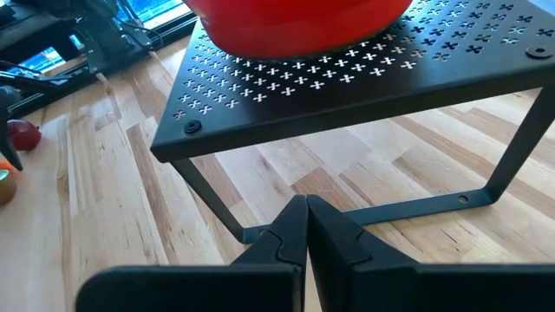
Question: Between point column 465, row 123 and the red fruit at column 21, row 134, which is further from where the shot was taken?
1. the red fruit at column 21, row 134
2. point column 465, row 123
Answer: 1.

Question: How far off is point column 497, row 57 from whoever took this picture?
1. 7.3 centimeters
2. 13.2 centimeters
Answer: 2.

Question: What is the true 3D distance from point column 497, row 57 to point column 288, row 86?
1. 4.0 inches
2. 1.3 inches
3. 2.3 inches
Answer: 1.

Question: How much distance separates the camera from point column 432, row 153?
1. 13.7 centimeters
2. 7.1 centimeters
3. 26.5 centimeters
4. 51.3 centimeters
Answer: 3.

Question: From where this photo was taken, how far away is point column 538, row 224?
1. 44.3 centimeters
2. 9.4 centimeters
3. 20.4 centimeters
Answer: 3.

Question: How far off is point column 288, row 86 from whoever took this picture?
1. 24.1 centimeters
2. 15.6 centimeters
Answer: 2.

